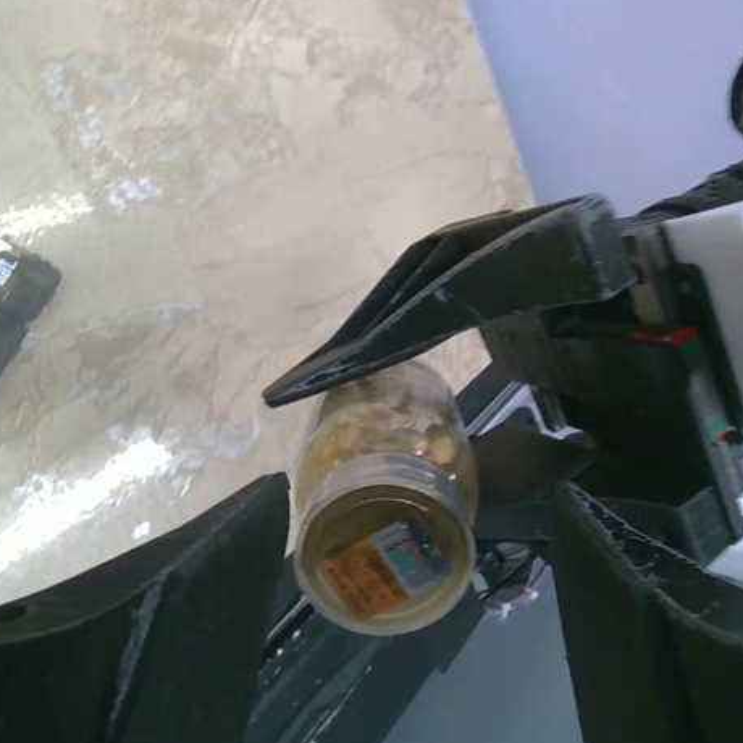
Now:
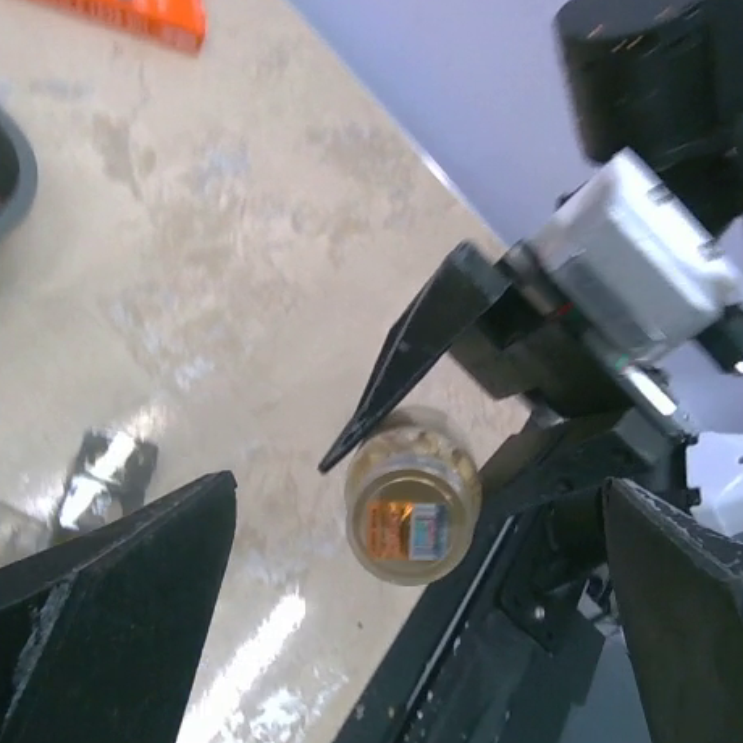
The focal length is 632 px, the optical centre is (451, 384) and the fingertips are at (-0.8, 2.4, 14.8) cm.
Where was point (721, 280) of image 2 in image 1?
out of view
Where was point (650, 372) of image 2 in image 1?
[734, 442]
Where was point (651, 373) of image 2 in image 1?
[734, 444]
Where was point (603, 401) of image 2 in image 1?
[658, 453]
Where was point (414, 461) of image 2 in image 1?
[416, 474]
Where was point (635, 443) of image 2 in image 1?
[694, 532]
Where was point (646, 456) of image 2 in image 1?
[699, 551]
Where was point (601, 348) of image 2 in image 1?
[706, 401]
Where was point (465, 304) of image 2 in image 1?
[561, 282]
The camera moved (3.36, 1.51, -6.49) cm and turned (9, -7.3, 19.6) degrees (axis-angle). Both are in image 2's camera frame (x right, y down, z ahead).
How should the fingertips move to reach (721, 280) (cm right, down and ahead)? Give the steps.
In image 1: out of view, so can't triangulate
Estimated depth ≈ 15.2 cm
Right of the camera = (x − centre x) × depth / focal length = (721 − 451) × 15.2 / 632 = 6.5 cm
Down from the camera = (y − centre y) × depth / focal length = (280 − 384) × 15.2 / 632 = -2.5 cm
Offset = (right, down, depth) − fingertips = (6.5, -2.5, 15.2) − (-0.8, 2.4, 14.8) = (7.3, -4.9, 0.4) cm
Between the fingers? no
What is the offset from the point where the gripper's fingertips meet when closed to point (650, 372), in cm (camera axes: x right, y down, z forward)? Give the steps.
In image 1: (734, 442)
Lens distortion: small
Corrected for the turn = (734, 442) rotated by (-9, 7.3, -19.6) degrees = (862, 427)
Shift in x = 862 − 650 = 212 px
Pixels from centre = 862 − 451 = 411 px
Depth = (focal length × move right − pixels from centre × move ahead) / shift = (632 × 3.36 − 411 × (-6.49)) / 212 = (2123.52 − (-2667.39)) / 212 = 4790.91 / 212 = 22.6 cm
Right of the camera = (x − centre x) × depth / focal length = (650 − 451) × 22.6 / 632 = 7.1 cm
Down from the camera = (y − centre y) × depth / focal length = (372 − 384) × 22.6 / 632 = -0.4 cm
Offset = (right, down, depth) − fingertips = (7.1, -0.4, 22.6) − (-0.8, 2.4, 14.8) = (7.9, -2.8, 7.8) cm
Between the fingers? no
